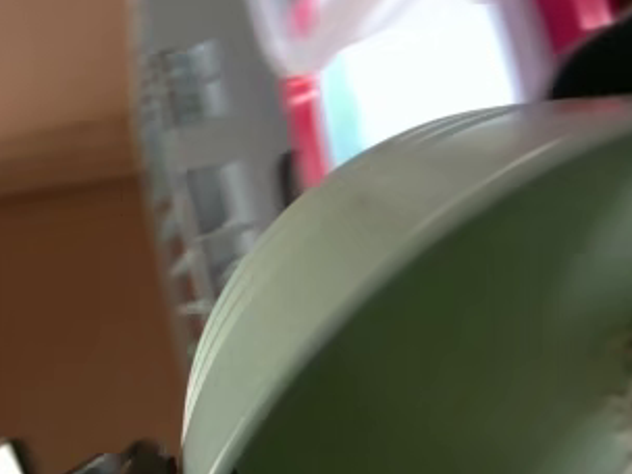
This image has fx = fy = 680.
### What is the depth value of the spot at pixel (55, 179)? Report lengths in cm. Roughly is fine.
109 cm.

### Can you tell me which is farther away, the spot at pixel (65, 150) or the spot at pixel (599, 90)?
The spot at pixel (65, 150).

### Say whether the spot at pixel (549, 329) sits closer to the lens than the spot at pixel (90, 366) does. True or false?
True.

